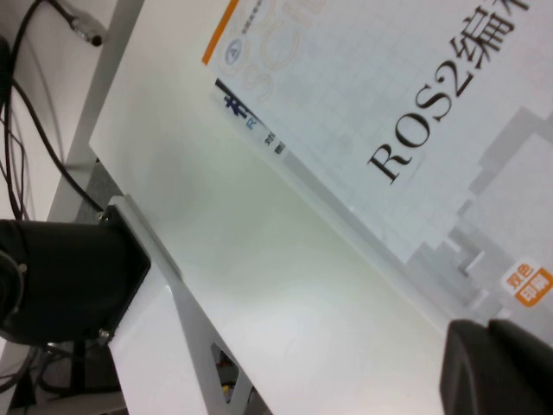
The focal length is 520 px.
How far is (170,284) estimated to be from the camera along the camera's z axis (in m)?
0.416

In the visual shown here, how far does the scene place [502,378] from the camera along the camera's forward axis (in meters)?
0.089

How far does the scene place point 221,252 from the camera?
0.383m

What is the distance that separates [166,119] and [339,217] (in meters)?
0.221

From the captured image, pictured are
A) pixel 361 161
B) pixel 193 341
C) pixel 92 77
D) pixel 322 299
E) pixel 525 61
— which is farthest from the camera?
pixel 92 77

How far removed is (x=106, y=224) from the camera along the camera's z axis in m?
0.478

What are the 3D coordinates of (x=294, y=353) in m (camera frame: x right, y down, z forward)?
(0.012, 0.085, 0.331)

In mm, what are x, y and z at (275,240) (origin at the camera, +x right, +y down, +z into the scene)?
(0, 15, 347)

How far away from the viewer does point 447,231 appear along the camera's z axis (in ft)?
0.712

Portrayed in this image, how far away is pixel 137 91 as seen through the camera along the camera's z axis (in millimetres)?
468

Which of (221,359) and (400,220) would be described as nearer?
(400,220)

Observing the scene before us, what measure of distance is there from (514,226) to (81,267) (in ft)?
1.060

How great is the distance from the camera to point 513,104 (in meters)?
0.201

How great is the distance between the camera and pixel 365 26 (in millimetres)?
249

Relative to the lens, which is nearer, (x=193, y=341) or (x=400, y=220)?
(x=400, y=220)

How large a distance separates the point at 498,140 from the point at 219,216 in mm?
224

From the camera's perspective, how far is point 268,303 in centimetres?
34.8

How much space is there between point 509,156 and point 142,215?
0.328m

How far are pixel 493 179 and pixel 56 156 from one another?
1.623 feet

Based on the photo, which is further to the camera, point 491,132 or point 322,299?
point 322,299

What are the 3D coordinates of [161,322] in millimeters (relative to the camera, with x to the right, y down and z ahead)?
(-92, 85, 427)

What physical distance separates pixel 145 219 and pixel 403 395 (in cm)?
26.7

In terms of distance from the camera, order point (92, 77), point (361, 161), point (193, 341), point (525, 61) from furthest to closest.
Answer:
point (92, 77) → point (193, 341) → point (361, 161) → point (525, 61)
